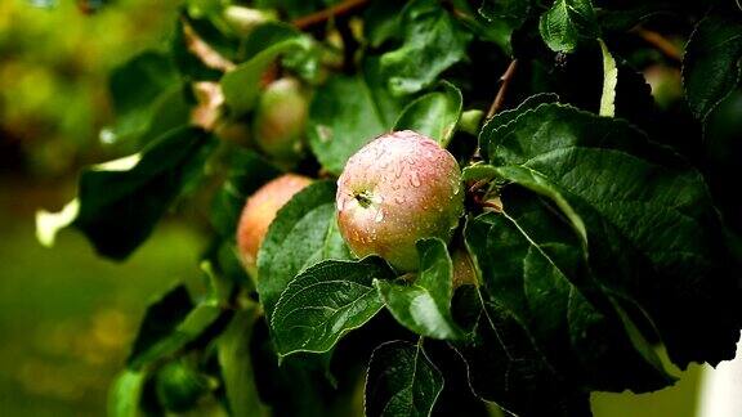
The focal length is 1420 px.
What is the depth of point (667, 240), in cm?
58.6
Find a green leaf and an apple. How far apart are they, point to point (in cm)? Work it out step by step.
Green leaf: pixel (634, 223), depth ≈ 58.7 cm
Apple: pixel (398, 197), depth ≈ 62.9 cm
Difference across the image ≈ 9.7 cm
Depth difference = 62.9 - 58.7 = 4.2 cm
Distance = √(difference across the image² + depth difference²) = √(9.7² + 4.2²) = 10.6 cm
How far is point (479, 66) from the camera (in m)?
0.791
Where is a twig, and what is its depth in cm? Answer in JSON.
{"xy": [503, 88], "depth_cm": 69.8}
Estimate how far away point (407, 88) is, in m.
0.762
